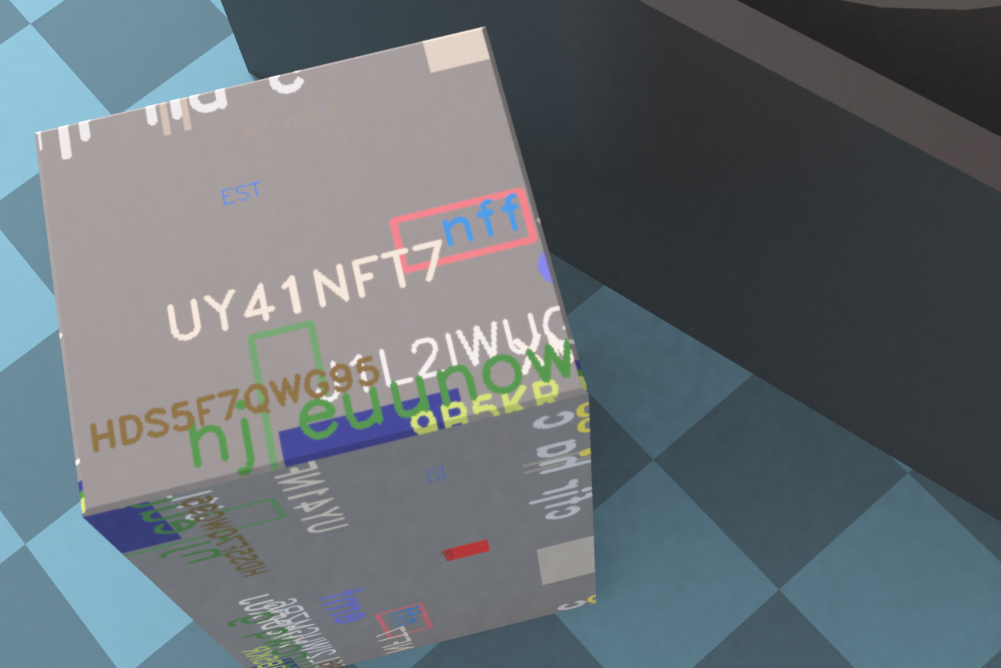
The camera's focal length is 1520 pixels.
Point (327, 576) is less than 55cm from camera, true? Answer yes or no.
Answer: yes
Depth estimate for the box at (324, 357), please. I need it in cm.
Answer: 22.7cm
Is the distance from the camera to point (832, 217) smaller than the distance from the camera to point (898, 605)? Answer yes or no.
Answer: yes
Let me know the depth of point (525, 51). I need it in cm.
Answer: 29.8cm
Report the depth value at point (378, 189). I need it in cm.
Answer: 23.7cm
